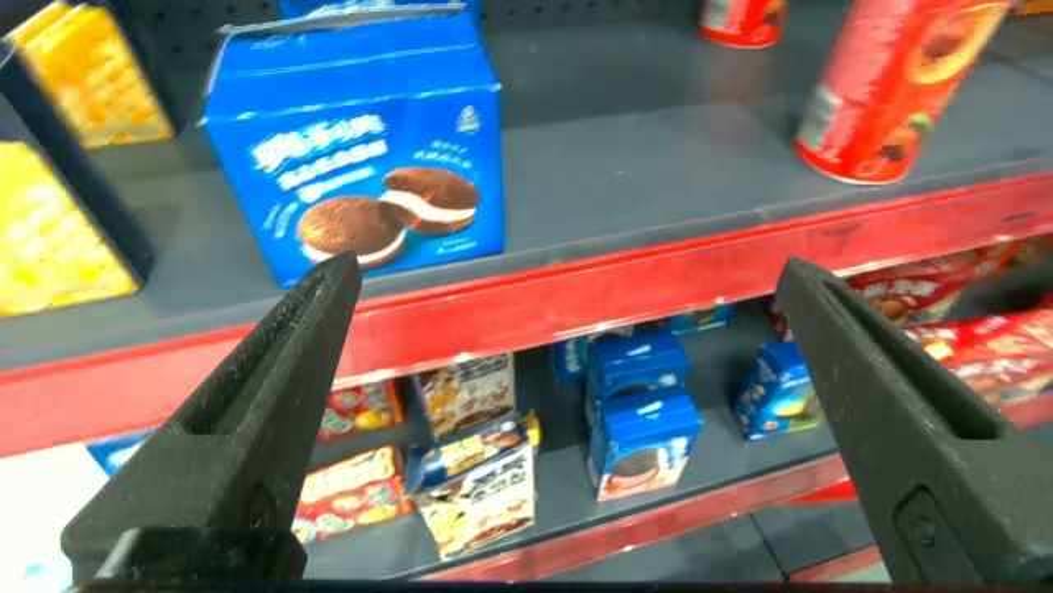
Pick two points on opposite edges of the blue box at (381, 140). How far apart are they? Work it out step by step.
True size ≈ 10.9 cm
Opposite edges: (222, 164), (499, 123)
Apparent size = √((499 − 222)² + (164 − 123)²) = 280 px
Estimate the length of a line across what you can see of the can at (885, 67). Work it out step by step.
True size ≈ 6.8 cm
Opposite edges: (838, 38), (945, 105)
Apparent size = √((945 − 838)² + (105 − 38)²) = 126 px
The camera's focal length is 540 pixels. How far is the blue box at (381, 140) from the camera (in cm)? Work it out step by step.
Distance = focal length × true size ÷ apparent size = 540 × 10.9 ÷ 280 = 21.0 cm
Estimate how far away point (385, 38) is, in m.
0.234
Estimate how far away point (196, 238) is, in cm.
28.5
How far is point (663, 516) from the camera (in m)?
0.607
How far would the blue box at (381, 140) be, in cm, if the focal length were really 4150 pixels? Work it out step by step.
Distance = focal length × true size ÷ apparent size = 4150 × 10.9 ÷ 280 = 161.6 cm
